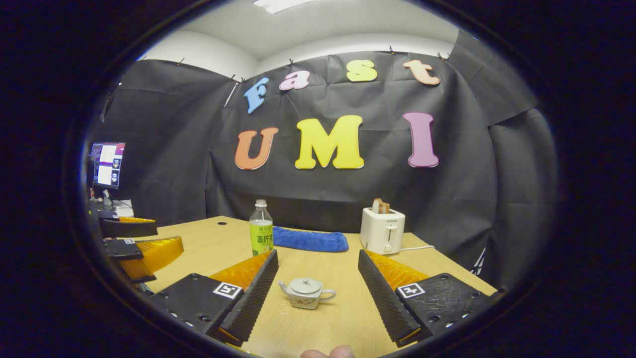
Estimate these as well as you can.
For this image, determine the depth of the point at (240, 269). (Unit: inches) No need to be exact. The point at (240, 269) sits about 4 in away.
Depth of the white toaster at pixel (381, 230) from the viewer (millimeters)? Depth: 470 mm.
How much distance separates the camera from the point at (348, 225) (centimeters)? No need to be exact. It's roughly 75 cm from the lens.
